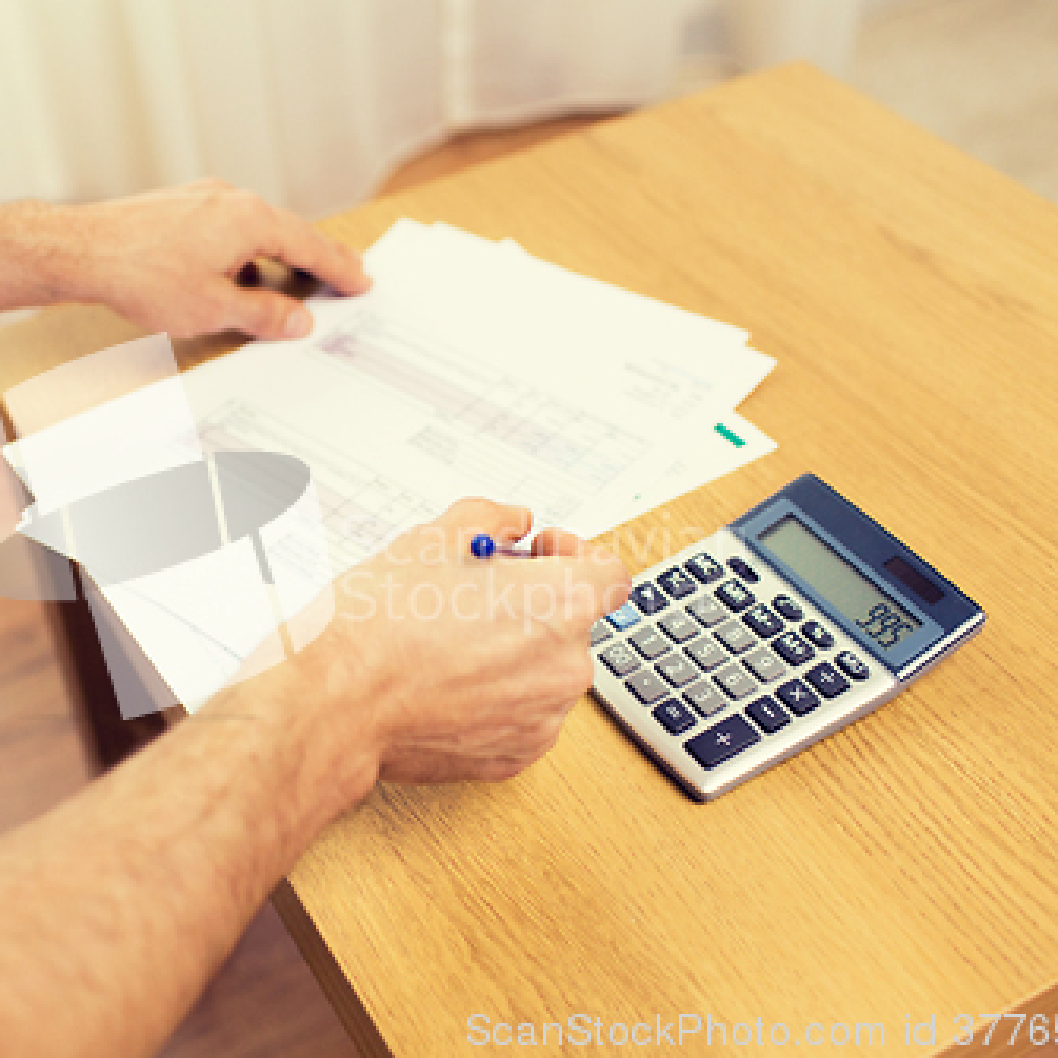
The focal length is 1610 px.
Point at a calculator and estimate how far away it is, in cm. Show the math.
Pixel: (772, 639)
Edge pixels: (607, 709), (930, 566)
Size in pixels = √((930 - 607)² + (709 - 566)²) = 353 px
Real size ≈ 12.0 cm
Distance from the camera = focal length · real size / size in pixels = 1610 · 12.0 / 353 = 54.7 cm
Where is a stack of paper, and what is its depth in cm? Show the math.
Pixel: (440, 424)
Edge pixels: (48, 513), (737, 330)
Size in pixels = √((737 - 48)² + (513 - 330)²) = 713 px
Real size ≈ 29.0 cm
Distance from the camera = focal length · real size / size in pixels = 1610 · 29.0 / 713 = 65.5 cm
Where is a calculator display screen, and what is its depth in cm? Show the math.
Pixel: (838, 582)
Edge pixels: (769, 529), (904, 636)
Size in pixels = √((904 - 769)² + (636 - 529)²) = 172 px
Real size ≈ 6.0 cm
Distance from the camera = focal length · real size / size in pixels = 1610 · 6.0 / 172 = 56.2 cm
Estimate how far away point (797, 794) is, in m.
0.53
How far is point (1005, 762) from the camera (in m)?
0.53
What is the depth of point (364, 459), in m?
0.63
